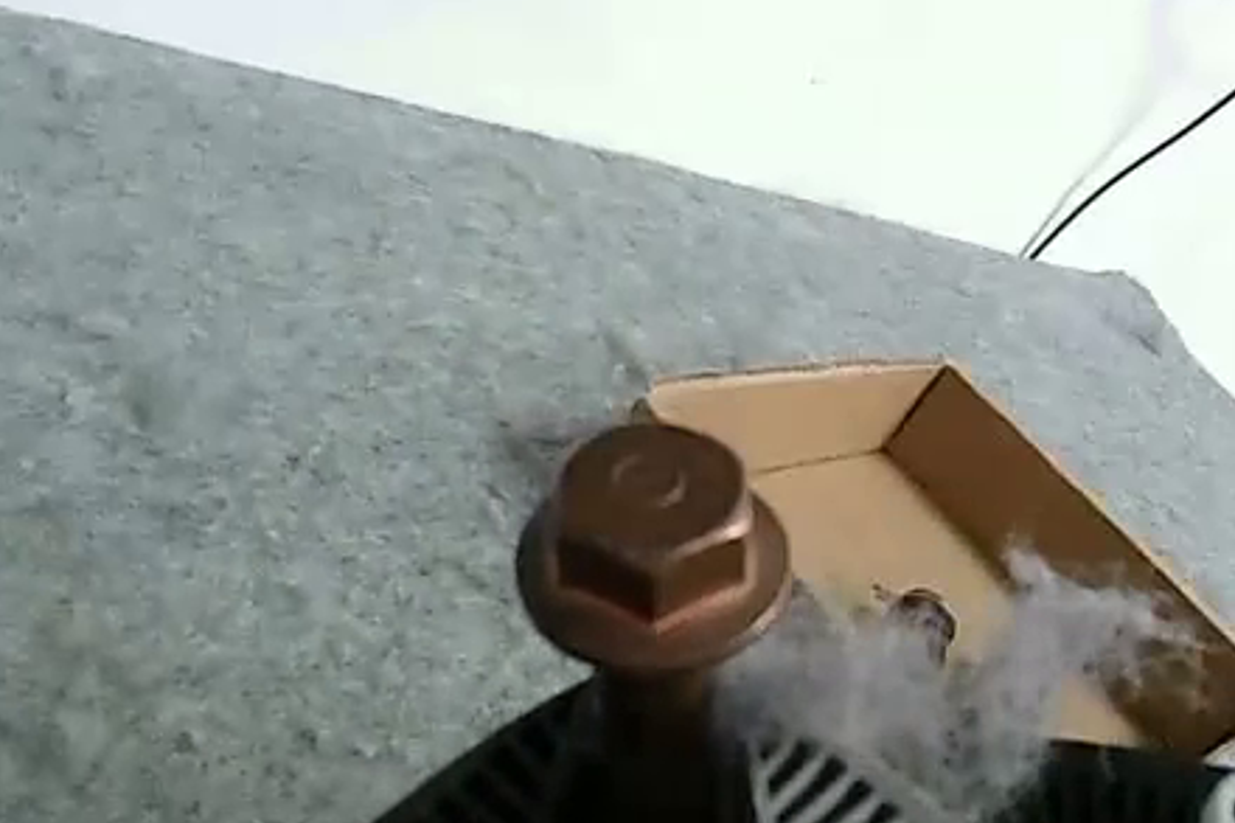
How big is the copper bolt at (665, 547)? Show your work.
Actual size ≈ 2.2 cm
Opposite edges: (595, 664), (726, 448)
Apparent size = √((726 − 595)² + (664 − 448)²) = 253 px
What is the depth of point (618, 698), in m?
0.114
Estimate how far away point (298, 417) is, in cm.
32.9
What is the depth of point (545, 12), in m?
0.545
